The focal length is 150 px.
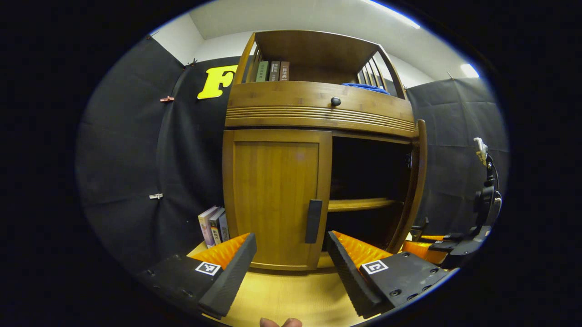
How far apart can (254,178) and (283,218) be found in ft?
0.485

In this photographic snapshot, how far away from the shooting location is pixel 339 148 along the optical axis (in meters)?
0.701

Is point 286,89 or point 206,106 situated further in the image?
point 206,106

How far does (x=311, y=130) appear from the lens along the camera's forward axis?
14.01 inches

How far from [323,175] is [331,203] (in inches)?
4.55

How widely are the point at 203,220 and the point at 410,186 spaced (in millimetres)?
780

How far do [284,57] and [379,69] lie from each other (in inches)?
20.27

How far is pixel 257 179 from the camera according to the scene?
1.205 feet

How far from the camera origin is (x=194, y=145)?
0.762m

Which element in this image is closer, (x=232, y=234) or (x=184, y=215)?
(x=232, y=234)

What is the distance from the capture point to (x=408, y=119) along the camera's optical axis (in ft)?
1.062

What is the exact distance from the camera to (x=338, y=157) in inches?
27.72

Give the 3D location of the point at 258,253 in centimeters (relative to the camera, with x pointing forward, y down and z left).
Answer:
(39.7, 33.2, 10.7)

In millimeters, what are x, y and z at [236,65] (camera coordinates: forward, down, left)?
(749, -813, 380)

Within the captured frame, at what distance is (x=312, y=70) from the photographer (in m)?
0.704

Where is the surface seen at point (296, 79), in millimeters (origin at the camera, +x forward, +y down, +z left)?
(707, -573, -39)

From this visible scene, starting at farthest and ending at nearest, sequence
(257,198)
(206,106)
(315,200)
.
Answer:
(206,106)
(257,198)
(315,200)

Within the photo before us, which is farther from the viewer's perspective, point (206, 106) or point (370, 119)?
point (206, 106)

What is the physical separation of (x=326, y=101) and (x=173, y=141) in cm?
94.9

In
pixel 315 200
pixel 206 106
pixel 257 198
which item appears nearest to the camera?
pixel 315 200

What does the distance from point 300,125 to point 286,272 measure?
617 millimetres

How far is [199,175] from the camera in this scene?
0.786 metres

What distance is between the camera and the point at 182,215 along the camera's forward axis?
772 mm
